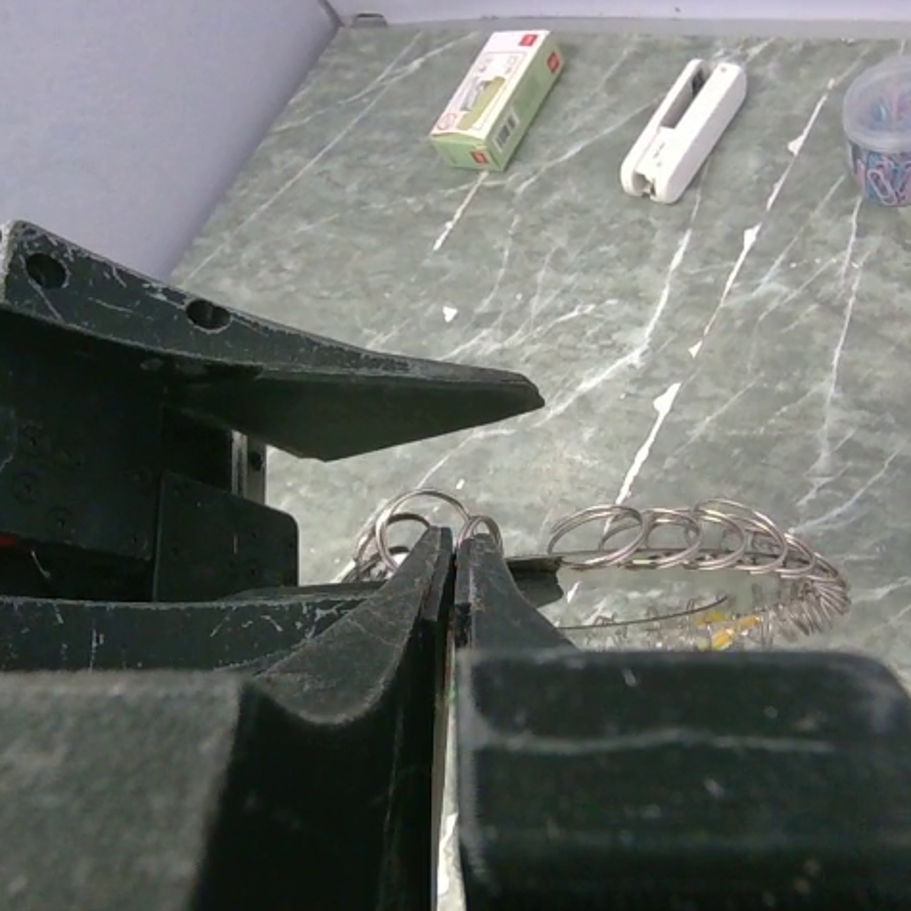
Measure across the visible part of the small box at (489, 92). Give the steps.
Actual size ≈ 6.2 cm
Endpoints: (464, 78), (532, 117)
Size in the image = √((532 − 464)² + (117 − 78)²) = 78 px
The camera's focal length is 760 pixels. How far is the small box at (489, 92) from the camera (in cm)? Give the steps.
Distance = focal length × actual size / size in the image = 760 × 6.2 / 78 = 60.4 cm
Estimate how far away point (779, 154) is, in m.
0.48
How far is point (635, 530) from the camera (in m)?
0.41
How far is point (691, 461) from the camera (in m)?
0.42
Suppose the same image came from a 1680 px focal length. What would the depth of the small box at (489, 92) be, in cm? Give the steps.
Distance = focal length × actual size / size in the image = 1680 × 6.2 / 78 = 133.5 cm
